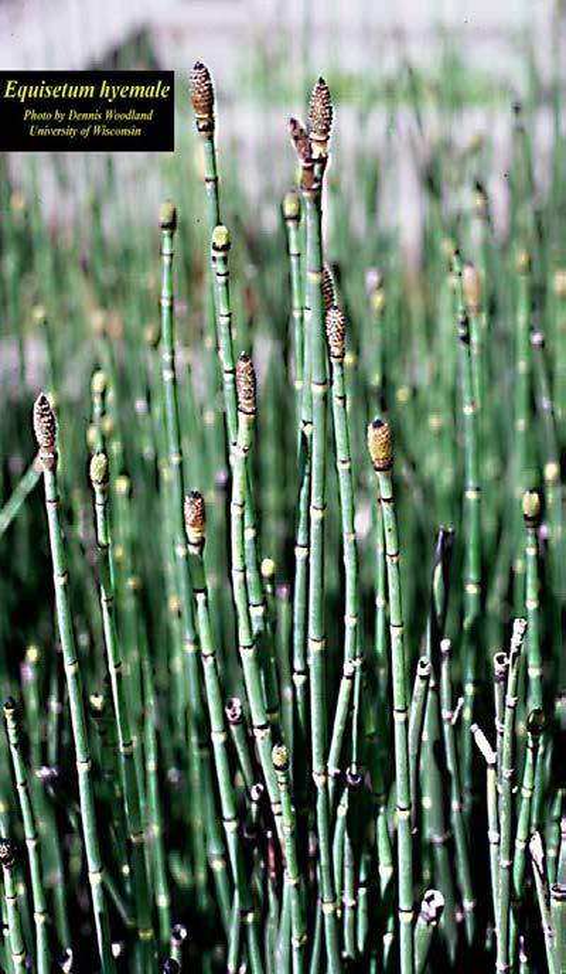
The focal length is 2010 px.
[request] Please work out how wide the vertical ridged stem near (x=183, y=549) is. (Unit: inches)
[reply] 0.2 inches.
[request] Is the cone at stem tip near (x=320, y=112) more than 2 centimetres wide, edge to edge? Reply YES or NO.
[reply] NO.
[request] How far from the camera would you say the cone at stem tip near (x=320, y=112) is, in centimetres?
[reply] 65.9 centimetres.
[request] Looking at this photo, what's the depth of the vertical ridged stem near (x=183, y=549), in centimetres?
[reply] 82.8 centimetres.
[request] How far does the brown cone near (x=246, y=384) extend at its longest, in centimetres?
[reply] 2.1 centimetres.
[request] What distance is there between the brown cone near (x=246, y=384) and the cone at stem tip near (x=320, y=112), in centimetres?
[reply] 9.3 centimetres.
